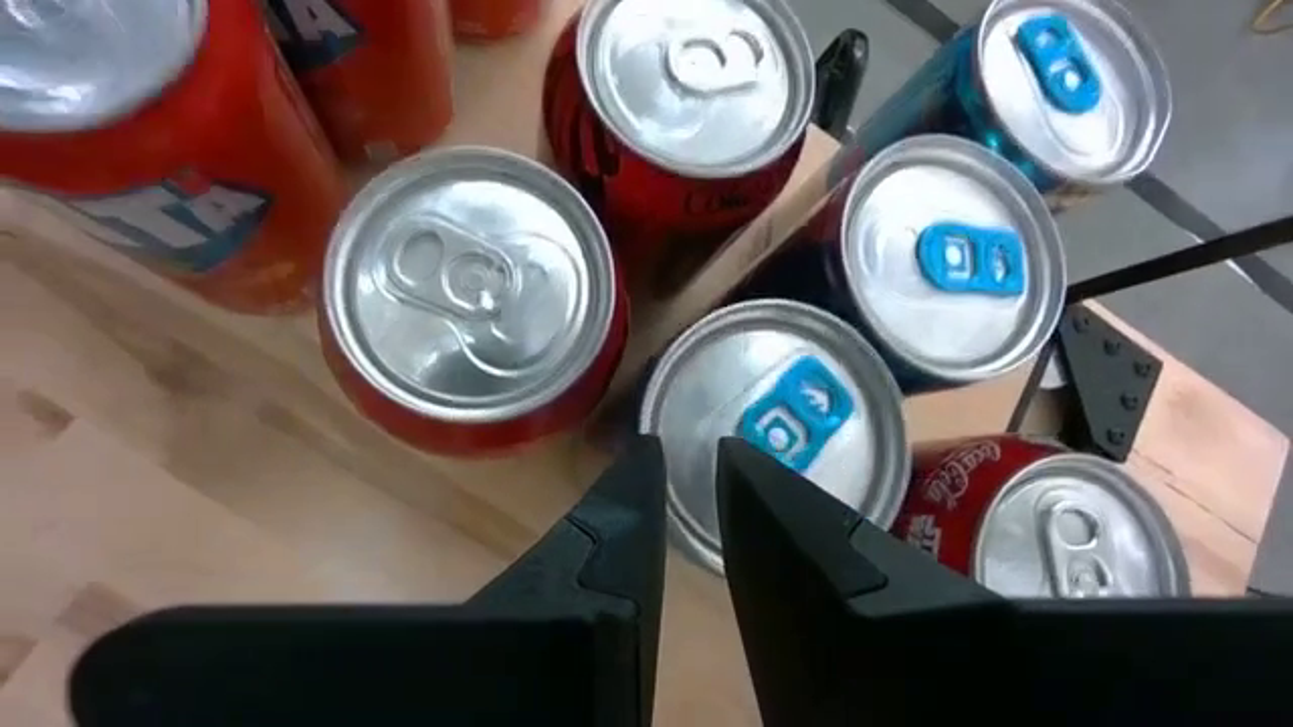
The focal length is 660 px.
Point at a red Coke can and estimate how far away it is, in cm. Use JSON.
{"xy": [473, 322], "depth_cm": 12.1}
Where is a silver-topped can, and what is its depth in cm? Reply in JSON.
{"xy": [926, 253], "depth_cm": 13.1}
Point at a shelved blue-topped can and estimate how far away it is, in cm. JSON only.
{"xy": [1043, 83], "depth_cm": 14.4}
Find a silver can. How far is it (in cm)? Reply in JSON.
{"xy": [1079, 542], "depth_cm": 14.0}
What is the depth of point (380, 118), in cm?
21.4
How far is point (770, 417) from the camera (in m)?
0.118
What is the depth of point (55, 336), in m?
0.255
